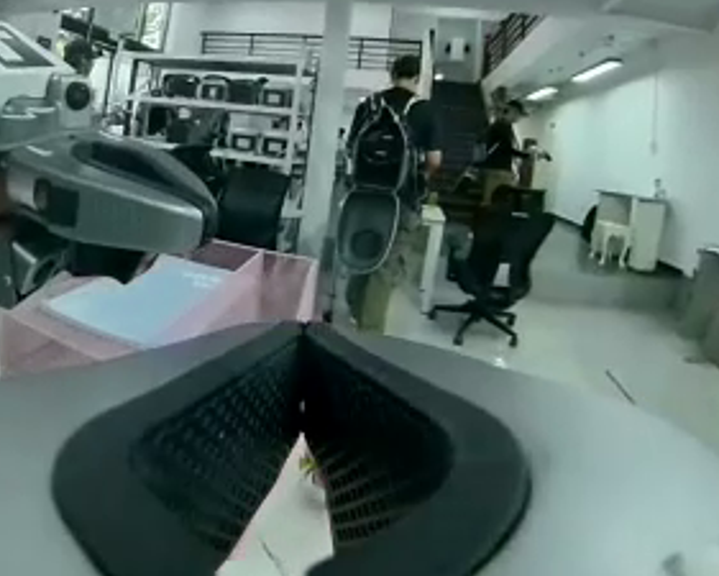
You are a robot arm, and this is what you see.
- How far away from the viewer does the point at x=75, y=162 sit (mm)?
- About 151 millimetres.
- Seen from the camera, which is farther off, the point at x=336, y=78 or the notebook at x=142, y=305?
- The point at x=336, y=78 is farther.
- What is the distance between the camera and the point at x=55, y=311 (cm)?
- 40.4 centimetres from the camera.
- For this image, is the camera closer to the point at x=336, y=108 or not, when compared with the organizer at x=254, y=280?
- no
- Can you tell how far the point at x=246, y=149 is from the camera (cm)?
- I'd estimate 321.8 centimetres.
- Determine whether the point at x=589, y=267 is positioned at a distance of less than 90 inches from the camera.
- no
